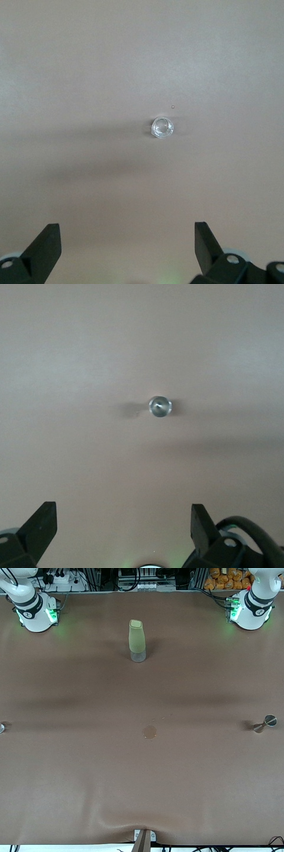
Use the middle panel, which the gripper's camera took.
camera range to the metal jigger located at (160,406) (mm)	627
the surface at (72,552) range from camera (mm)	701
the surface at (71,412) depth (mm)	630
